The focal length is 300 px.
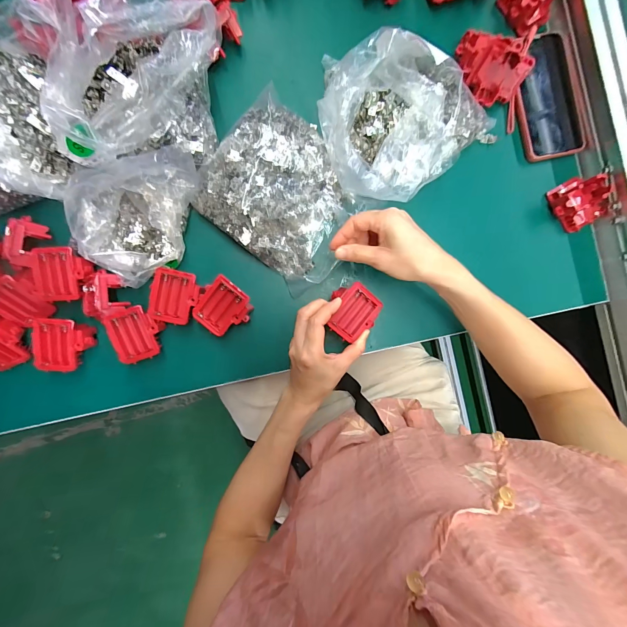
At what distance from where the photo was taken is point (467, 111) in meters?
0.375

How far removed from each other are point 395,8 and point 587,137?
12.48 inches

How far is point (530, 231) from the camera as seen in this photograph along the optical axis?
0.418m

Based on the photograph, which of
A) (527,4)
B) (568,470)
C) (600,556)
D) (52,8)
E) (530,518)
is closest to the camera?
(600,556)

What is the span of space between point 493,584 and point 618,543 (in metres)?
0.091

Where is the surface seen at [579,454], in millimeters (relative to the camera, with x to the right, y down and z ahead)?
(228, 121, 256)

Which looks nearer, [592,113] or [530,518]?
[530,518]

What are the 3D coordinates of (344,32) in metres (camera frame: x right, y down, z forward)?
(0.043, -0.394, 0.420)

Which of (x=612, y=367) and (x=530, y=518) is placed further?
(x=612, y=367)

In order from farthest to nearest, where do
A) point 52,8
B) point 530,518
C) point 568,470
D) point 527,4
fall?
point 527,4
point 52,8
point 568,470
point 530,518

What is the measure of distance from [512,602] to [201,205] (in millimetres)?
451

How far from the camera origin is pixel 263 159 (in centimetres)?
36.3

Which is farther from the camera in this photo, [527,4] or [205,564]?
[527,4]

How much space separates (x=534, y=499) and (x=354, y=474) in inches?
6.44

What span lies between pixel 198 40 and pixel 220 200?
0.507 ft

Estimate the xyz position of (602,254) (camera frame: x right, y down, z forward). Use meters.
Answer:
(0.400, -0.082, 0.414)

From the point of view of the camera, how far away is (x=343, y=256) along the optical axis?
0.348 meters

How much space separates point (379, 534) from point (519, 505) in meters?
0.108

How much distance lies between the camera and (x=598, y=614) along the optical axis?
15.7 cm

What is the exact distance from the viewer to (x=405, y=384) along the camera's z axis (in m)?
0.516

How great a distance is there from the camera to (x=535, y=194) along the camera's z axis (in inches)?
16.36

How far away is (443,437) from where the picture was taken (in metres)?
0.348

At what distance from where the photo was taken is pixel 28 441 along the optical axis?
3.543ft
